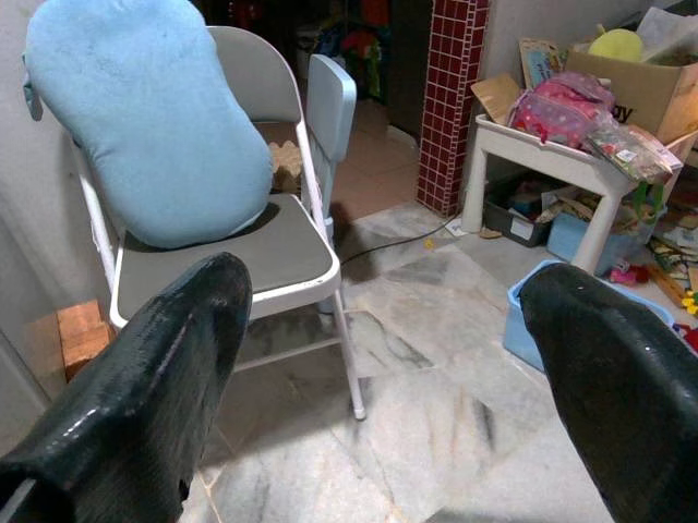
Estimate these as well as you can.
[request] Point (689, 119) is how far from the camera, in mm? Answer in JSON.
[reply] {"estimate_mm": 1270}
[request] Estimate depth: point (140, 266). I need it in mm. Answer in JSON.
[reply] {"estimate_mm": 808}
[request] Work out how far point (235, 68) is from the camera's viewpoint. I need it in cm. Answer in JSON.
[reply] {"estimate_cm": 87.6}
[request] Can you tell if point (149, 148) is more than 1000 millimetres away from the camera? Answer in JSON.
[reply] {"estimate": false}
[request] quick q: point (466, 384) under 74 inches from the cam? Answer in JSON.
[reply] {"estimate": true}
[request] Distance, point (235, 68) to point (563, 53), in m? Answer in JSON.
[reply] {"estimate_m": 1.267}
